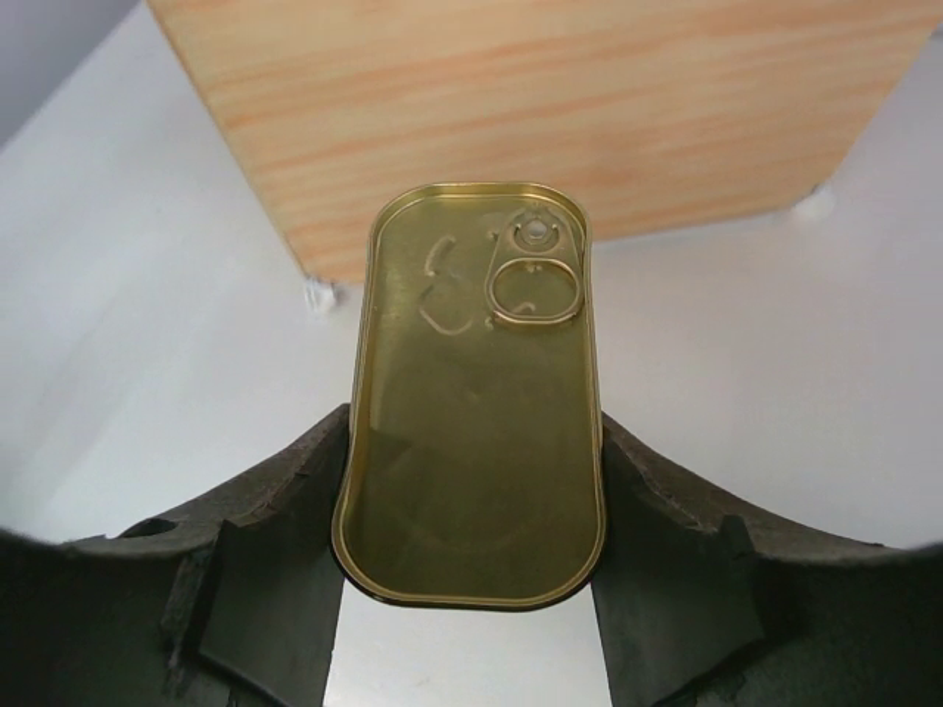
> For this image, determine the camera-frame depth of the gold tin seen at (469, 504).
Looks like 11.4 centimeters.
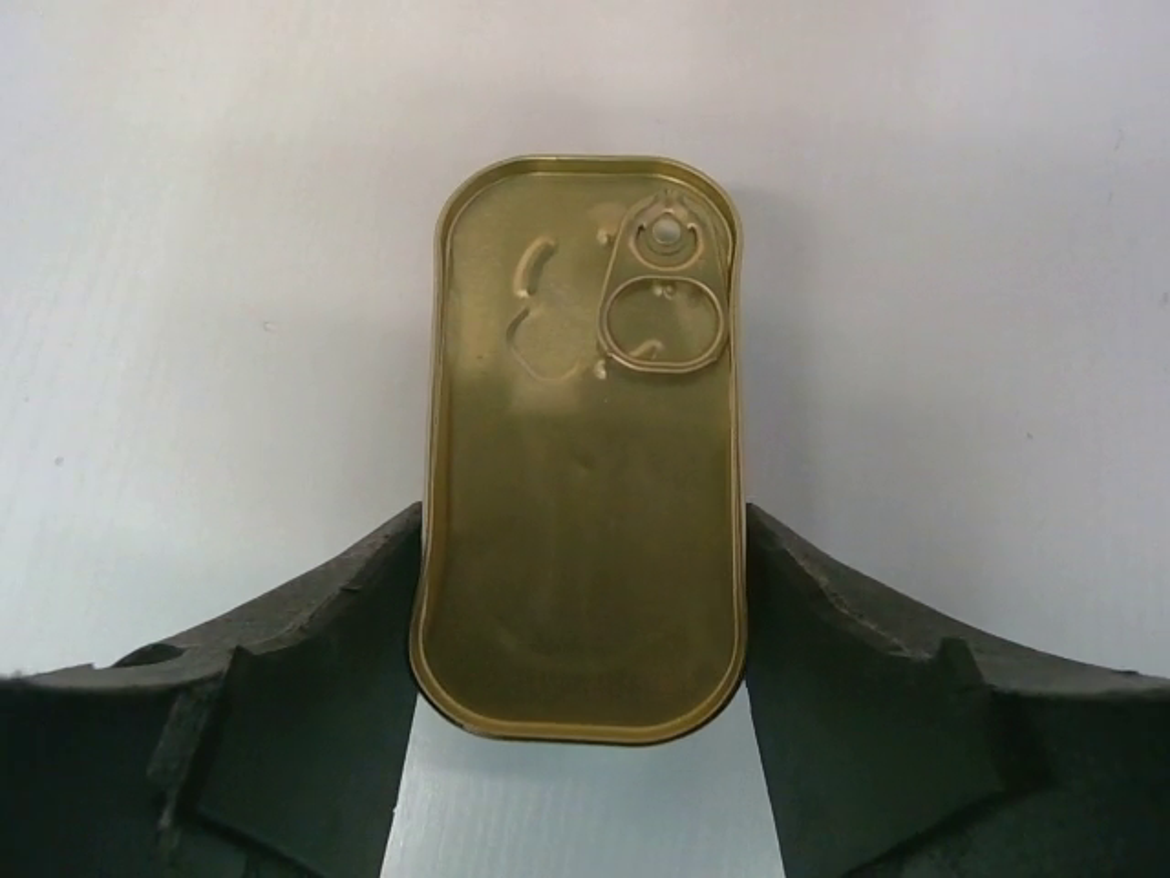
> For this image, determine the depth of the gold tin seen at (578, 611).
Looks like 11.7 centimeters.
